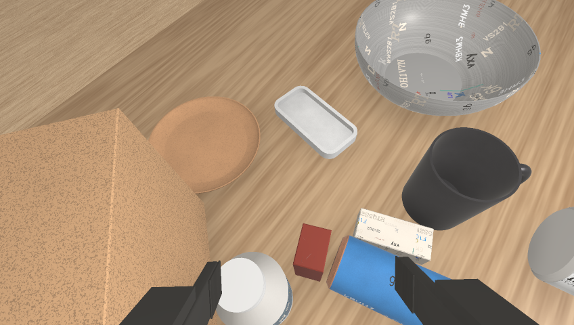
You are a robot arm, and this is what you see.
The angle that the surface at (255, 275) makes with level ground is 0°.
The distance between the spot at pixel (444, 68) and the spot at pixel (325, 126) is 7.8 in.
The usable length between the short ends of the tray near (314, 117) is 4.1 in.
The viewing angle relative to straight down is 29°.
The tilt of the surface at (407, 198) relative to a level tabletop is 88°.
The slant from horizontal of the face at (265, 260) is 63°.
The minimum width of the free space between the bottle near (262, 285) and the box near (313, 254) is 0.4 in.
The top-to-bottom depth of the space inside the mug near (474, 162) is 3.5 in.
